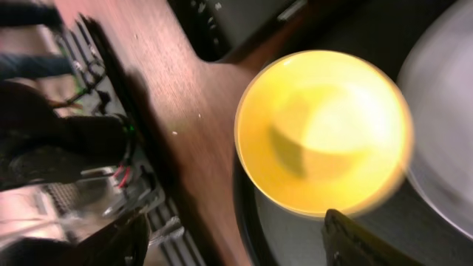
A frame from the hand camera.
> Identify the direction, left or right, in which the plate @ <443, 111> must move to be horizontally centred in the picture.
A: left
B: right
A: left
> Is the yellow bowl @ <325, 133> positioned on the right or on the left of the plate @ <443, 111>, as seen in the image?
A: left
B: right
A: left
